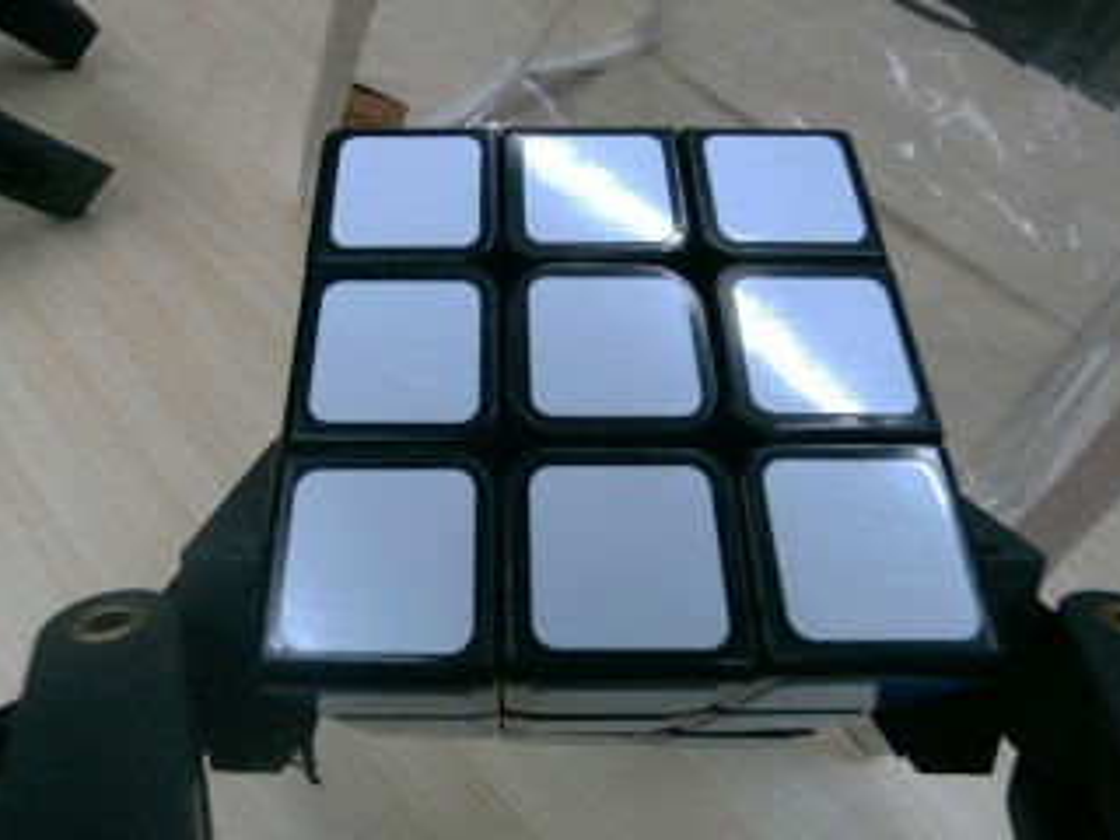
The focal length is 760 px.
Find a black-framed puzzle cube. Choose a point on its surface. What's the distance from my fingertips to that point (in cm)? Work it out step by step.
Where the fingertips would meet: pixel (566, 463), depth ≈ 11.2 cm
Black-framed puzzle cube: pixel (614, 523), depth ≈ 6.8 cm
Forward = object depth - fingertip depth = 6.8 - 11.2 = -4.4 cm
Right of the fingertips ≈ 0.1 cm
Down from the fingertips ≈ 0.3 cm
Straight-line distance = √(forward² + right² + down²) = √((-4.4)² + 0.1² + 0.3²) = 4.4 cm
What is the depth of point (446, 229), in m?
0.083
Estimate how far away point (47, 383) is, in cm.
22.3
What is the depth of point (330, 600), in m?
0.065
